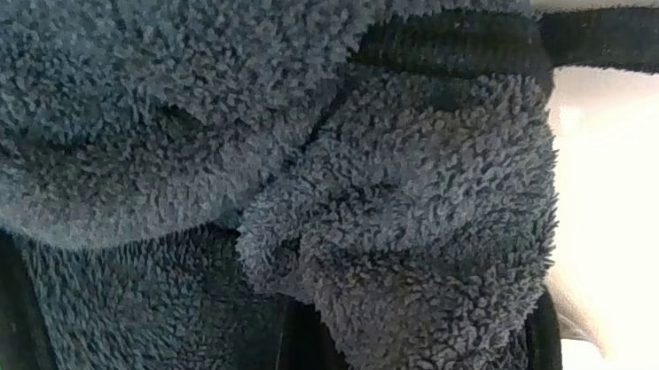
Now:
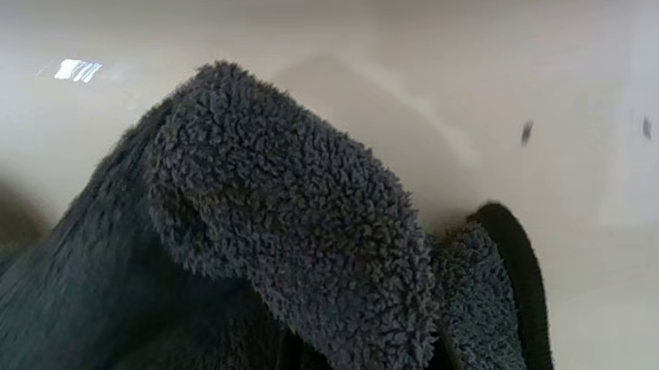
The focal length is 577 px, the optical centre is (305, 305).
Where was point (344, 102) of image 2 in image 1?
out of view
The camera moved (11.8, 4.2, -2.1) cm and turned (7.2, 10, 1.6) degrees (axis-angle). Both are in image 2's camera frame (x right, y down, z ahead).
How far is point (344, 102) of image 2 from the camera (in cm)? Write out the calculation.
Match in image 1: out of view, so can't triangulate
Estimated depth ≈ 17.8 cm
